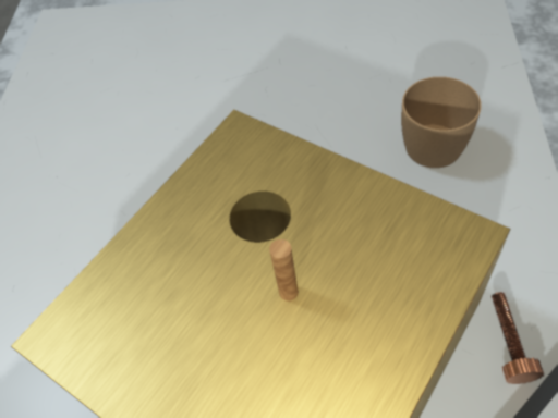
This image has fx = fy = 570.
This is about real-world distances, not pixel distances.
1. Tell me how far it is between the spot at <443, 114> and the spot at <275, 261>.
22.7 centimeters
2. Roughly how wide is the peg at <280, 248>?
0.9 centimeters
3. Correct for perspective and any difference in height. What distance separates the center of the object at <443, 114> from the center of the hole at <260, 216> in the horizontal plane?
15.3 centimeters
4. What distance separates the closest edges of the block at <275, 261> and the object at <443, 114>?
7.1 centimeters
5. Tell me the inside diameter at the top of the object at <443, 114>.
4.7 centimeters
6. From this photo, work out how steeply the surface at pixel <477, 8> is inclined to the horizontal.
0 degrees
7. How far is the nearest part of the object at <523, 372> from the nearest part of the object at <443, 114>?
9.9 centimeters
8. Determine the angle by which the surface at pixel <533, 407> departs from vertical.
90 degrees
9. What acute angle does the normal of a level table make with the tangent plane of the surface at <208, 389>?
90 degrees
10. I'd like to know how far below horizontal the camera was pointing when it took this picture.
54 degrees
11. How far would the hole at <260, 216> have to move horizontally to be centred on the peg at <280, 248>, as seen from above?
4.5 centimeters
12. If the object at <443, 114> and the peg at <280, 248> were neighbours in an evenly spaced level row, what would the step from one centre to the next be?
17.8 centimeters
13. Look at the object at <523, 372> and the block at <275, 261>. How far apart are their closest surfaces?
0.5 centimeters
